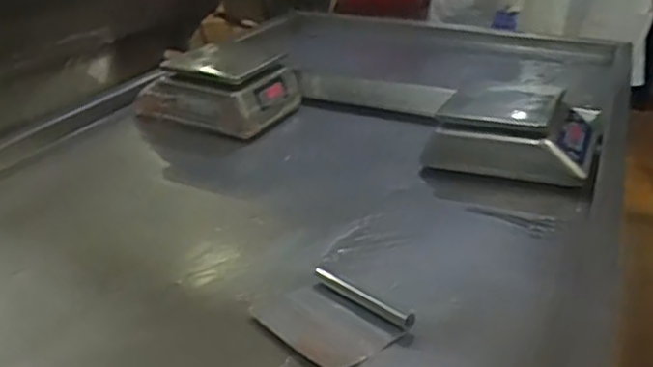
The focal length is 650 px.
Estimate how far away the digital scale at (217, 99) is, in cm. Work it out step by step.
Edge pixels: (136, 113), (302, 96)
Real size ≈ 35.8 cm
Size in the image = √((302 − 136)² + (113 − 96)²) = 167 px
Distance = focal length × real size ÷ size in the image = 650 × 35.8 ÷ 167 = 139.3 cm
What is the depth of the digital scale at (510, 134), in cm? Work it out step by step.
Edge pixels: (435, 114), (598, 137)
Real size ≈ 30.6 cm
Size in the image = √((598 − 435)² + (137 − 114)²) = 165 px
Distance = focal length × real size ÷ size in the image = 650 × 30.6 ÷ 165 = 120.5 cm
